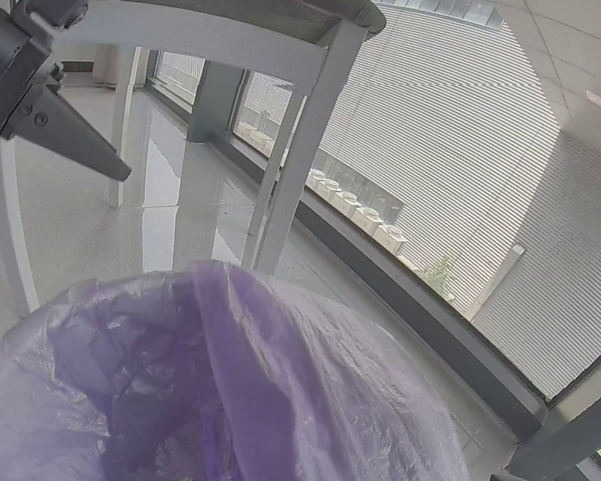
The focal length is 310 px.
Range to pixel (524, 360)?
[A] 288 mm [B] 498 mm
B
If I'm looking through this camera, how far away is pixel (210, 138)?
[A] 1303 mm [B] 605 mm
A
Any idea how far pixel (314, 128) is from pixel (143, 146)?
[A] 561 mm [B] 985 mm [C] 1728 mm [D] 320 mm
B
Is pixel (143, 146) less than 600 mm away from where the picture was taken?
[A] No [B] Yes
A
how far away is pixel (314, 128) from the camera in this shot
[A] 522 mm [B] 185 mm [C] 311 mm
C
How far from the camera would you say pixel (341, 50) is?
[A] 440 mm [B] 275 mm
B
